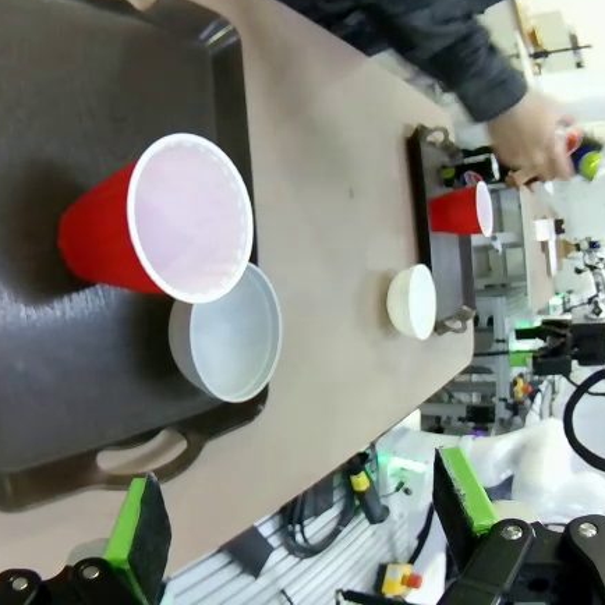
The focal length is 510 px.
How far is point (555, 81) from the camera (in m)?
3.493
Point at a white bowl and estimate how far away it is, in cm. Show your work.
Position in the image: (410, 294)
Edge pixels: (411, 268), (411, 336)
Size in the image = 336 - 268 = 68 px
True size ≈ 10.5 cm
Depth = focal length × true size / size in the image = 510 × 10.5 / 68 = 78.8 cm
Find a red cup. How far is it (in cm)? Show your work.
Position in the image: (463, 211)
Edge pixels: (459, 190), (462, 235)
Size in the image = √((462 - 459)² + (235 - 190)²) = 45 px
True size ≈ 8.3 cm
Depth = focal length × true size / size in the image = 510 × 8.3 / 45 = 94.1 cm
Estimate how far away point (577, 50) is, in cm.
340.8
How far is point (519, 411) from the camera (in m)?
2.551
